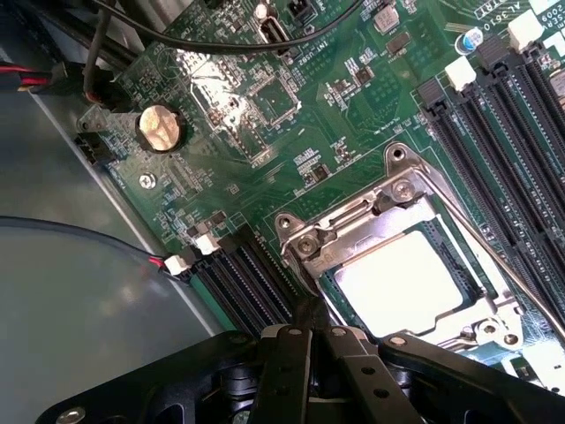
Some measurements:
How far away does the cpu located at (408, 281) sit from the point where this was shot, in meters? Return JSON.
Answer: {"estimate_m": 0.146}
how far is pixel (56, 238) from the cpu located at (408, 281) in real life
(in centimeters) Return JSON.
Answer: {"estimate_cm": 14.4}
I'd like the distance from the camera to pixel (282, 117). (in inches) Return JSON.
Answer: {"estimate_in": 5.8}
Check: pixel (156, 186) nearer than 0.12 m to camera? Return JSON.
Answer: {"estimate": false}
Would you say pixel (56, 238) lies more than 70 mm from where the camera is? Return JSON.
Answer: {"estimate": true}
